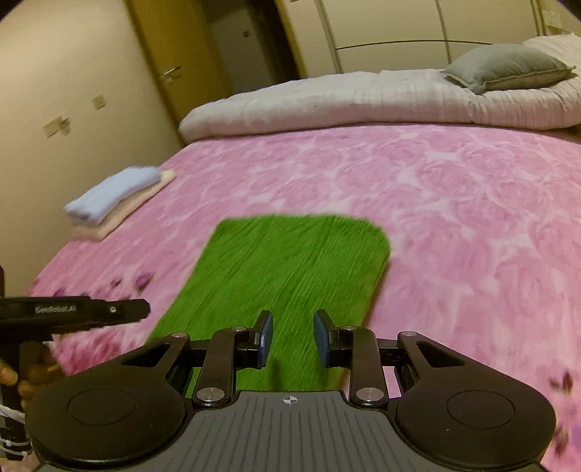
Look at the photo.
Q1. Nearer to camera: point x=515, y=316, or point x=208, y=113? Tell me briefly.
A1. Point x=515, y=316.

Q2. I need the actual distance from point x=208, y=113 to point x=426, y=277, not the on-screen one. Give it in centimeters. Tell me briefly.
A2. That's roughly 103.9 centimeters.

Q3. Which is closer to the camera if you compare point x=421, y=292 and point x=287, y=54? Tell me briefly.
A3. The closer one is point x=421, y=292.

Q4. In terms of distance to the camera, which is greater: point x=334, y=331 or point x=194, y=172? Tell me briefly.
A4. The farther one is point x=194, y=172.

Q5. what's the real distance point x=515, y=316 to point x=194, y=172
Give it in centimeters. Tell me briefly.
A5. Just about 84.5 centimeters.

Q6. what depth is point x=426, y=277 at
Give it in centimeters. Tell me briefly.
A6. Point x=426, y=277 sits about 27.0 centimeters away.

